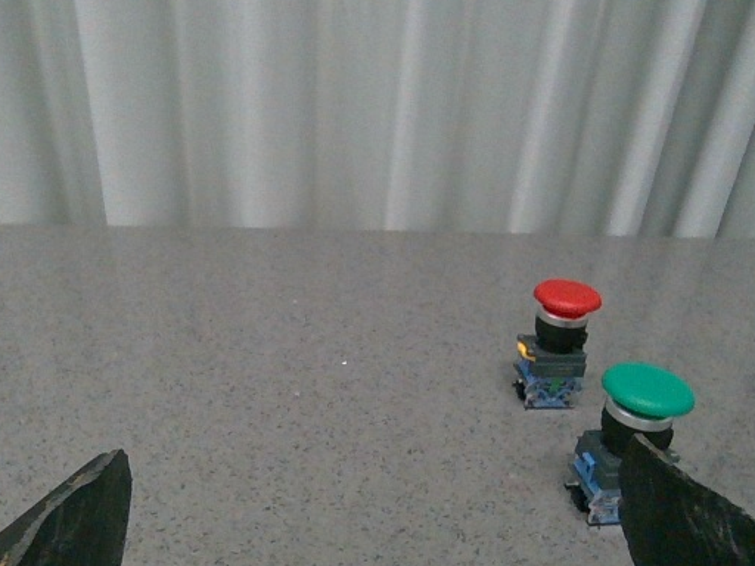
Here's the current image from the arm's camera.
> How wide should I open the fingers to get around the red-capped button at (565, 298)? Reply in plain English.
Around 3.6 centimeters across.
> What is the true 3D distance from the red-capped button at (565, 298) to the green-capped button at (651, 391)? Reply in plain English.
That's roughly 9.0 centimeters.
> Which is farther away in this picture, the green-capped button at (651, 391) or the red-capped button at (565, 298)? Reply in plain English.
The red-capped button is farther.
